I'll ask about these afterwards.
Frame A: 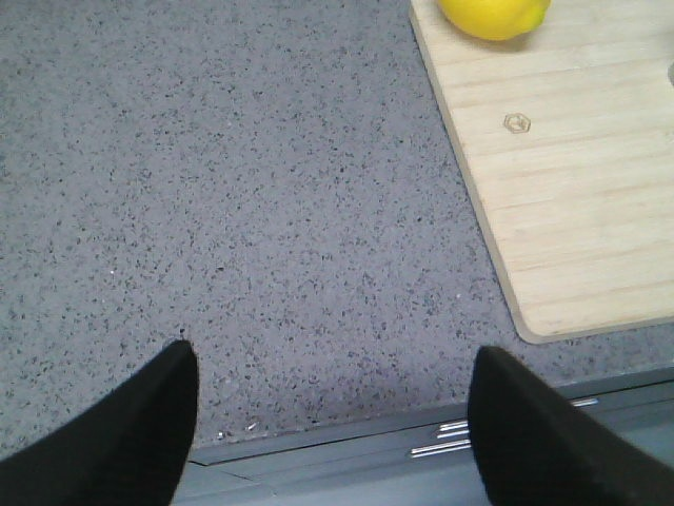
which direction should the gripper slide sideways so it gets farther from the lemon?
Left

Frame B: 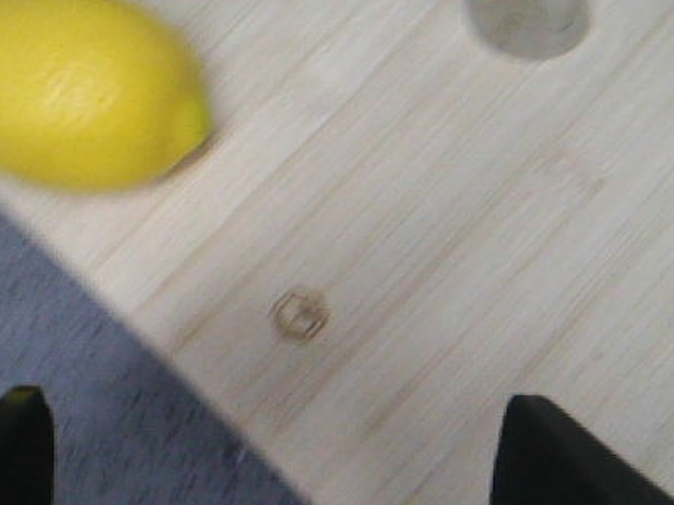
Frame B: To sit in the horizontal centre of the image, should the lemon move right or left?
Right

